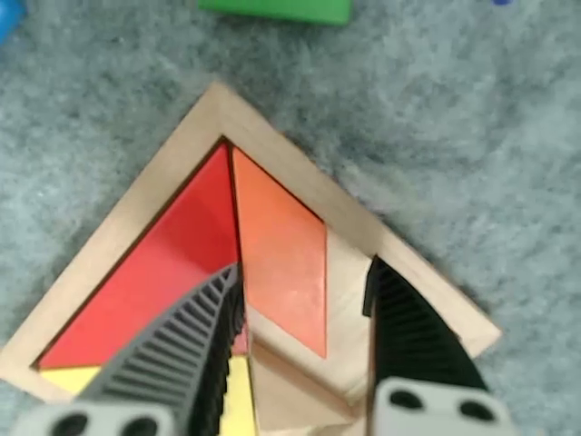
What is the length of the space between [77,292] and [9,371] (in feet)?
0.143

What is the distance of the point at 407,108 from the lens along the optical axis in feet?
0.366

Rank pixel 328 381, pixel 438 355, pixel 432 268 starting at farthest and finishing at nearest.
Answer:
pixel 328 381 > pixel 432 268 > pixel 438 355

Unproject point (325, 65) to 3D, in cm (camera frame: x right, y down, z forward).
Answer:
(0.9, -4.0, 10.6)

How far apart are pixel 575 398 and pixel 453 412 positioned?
0.417ft

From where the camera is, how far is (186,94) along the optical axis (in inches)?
4.27

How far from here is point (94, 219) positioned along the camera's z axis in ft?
0.403

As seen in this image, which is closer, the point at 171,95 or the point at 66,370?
the point at 171,95

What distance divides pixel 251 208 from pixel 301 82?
0.036 metres

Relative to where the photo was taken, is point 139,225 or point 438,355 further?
point 139,225

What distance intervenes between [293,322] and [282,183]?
4.7 cm

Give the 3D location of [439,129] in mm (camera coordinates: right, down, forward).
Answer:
(42, -25, 114)

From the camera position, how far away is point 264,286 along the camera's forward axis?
0.406 ft

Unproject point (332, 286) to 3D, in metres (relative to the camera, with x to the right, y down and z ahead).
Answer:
(0.014, 0.022, 0.133)

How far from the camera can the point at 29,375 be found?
13.7 centimetres

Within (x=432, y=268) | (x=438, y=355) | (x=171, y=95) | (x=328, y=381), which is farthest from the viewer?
(x=328, y=381)

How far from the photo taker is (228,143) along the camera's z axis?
0.357 ft

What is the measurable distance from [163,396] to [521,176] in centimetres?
11.1

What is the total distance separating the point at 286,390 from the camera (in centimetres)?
14.4

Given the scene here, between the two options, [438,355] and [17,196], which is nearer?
[438,355]

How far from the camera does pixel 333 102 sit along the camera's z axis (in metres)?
0.110

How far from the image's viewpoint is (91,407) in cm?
7.2

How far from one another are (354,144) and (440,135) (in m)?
0.024
